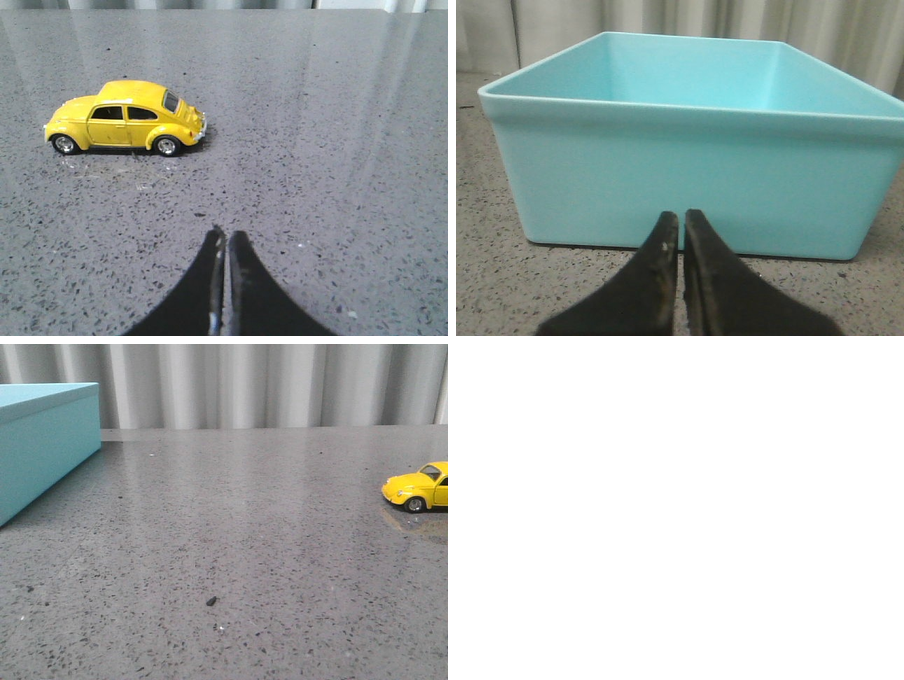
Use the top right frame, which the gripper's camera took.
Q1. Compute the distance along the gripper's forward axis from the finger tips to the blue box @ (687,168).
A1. roughly 8.1 cm

